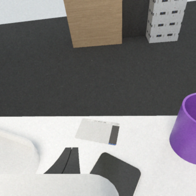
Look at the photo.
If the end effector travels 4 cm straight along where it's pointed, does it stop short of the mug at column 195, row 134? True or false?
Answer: true
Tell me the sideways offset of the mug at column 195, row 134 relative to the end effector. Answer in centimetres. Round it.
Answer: right 16 cm
